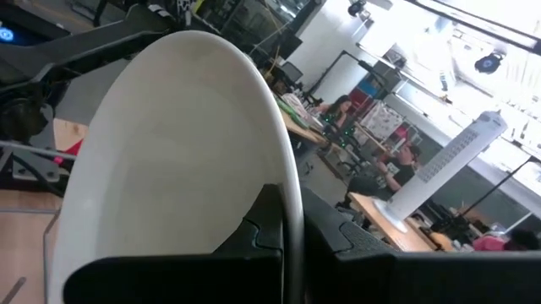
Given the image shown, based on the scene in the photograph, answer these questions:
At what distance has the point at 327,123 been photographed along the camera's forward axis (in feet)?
11.50

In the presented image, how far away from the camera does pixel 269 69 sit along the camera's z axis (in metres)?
3.85

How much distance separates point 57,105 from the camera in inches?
71.44

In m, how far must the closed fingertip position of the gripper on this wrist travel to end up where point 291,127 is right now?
2.58

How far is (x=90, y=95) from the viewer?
7.045ft

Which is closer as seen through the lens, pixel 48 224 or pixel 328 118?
pixel 48 224

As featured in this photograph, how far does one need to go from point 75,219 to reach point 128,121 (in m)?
0.07

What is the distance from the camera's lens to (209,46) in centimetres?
13.0

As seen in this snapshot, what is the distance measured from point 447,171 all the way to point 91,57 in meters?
1.92

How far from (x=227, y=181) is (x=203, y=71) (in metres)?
0.06

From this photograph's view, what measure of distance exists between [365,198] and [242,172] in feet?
6.21

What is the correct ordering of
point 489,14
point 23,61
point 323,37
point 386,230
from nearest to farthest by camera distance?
point 23,61, point 386,230, point 489,14, point 323,37

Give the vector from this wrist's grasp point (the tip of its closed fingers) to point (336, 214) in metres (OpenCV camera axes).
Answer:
(0.009, 0.000, -0.031)

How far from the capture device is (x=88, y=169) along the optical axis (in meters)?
0.18

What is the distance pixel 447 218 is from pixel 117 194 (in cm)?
278.5

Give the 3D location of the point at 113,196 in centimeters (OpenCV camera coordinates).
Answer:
(-10.2, 3.1, 17.9)

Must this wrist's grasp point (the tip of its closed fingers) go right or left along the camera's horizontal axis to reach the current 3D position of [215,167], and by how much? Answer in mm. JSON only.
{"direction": "left", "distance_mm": 39}

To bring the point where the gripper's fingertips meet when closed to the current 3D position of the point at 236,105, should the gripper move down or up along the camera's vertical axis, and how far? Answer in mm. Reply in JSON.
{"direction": "up", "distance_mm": 39}

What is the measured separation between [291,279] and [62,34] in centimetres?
209.5

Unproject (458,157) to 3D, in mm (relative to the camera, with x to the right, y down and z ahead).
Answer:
(1160, 52, 1674)

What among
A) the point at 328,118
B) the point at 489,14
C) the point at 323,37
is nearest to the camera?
the point at 489,14

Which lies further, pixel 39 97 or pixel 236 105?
pixel 39 97

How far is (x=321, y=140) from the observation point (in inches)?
122.92

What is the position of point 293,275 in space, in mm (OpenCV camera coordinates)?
(7, 35, 76)

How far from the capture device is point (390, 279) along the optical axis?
3.7 centimetres

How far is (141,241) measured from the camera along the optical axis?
16.4 centimetres

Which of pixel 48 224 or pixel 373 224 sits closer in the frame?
pixel 48 224
